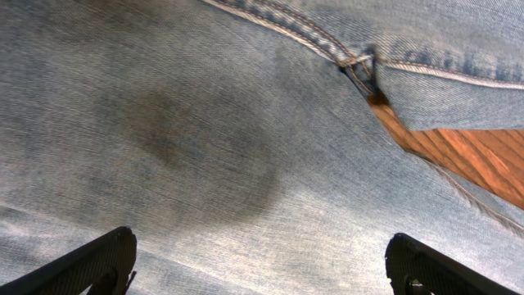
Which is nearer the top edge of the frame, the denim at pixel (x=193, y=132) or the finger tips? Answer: The denim at pixel (x=193, y=132) is closer to the top edge than the finger tips.
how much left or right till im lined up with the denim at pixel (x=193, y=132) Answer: For the denim at pixel (x=193, y=132): 33 mm to the left.
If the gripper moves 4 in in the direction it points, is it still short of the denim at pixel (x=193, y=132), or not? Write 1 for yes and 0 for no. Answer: 0
